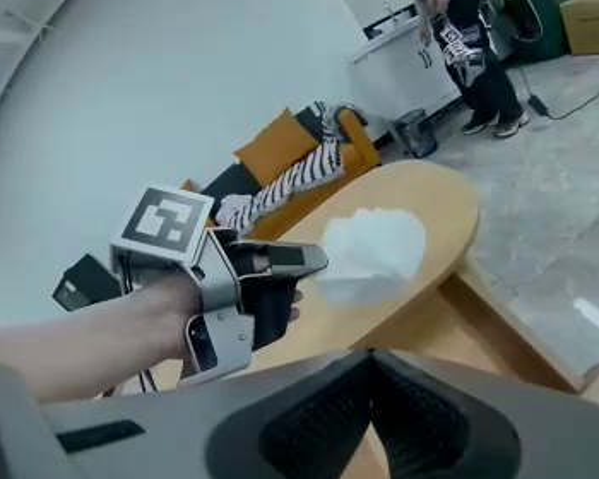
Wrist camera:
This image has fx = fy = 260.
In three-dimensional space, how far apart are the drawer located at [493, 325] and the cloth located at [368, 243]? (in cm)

Approximately 24.9 cm.

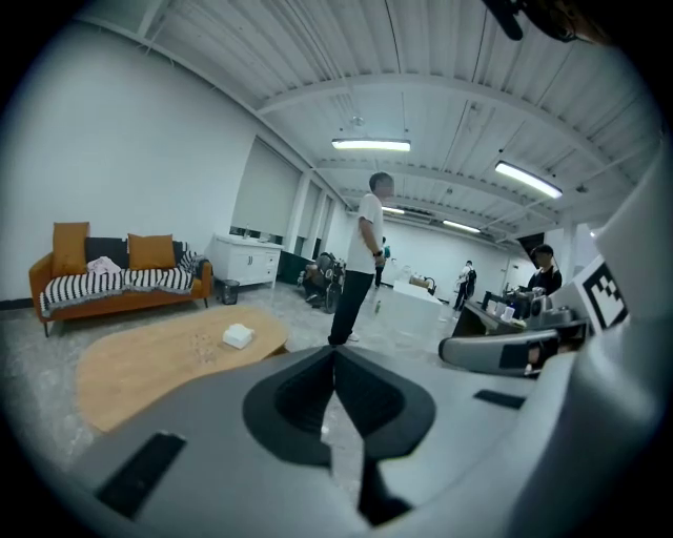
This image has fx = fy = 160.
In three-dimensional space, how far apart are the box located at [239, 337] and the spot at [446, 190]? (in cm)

Approximately 449.8 cm.

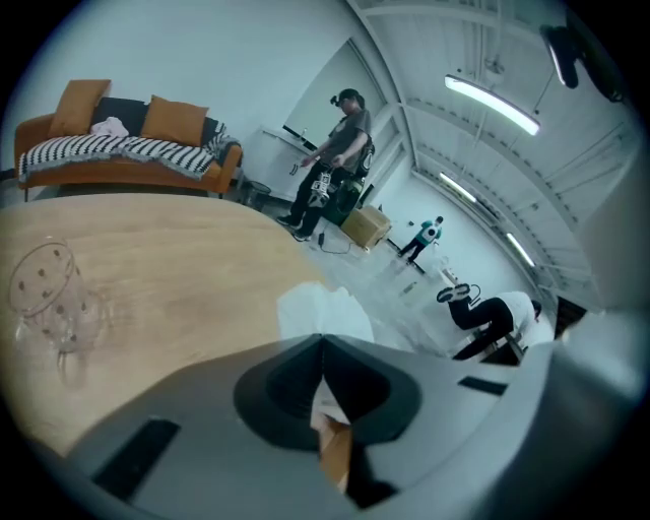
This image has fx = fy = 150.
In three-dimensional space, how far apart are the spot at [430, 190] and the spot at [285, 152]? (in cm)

Approximately 480.3 cm.

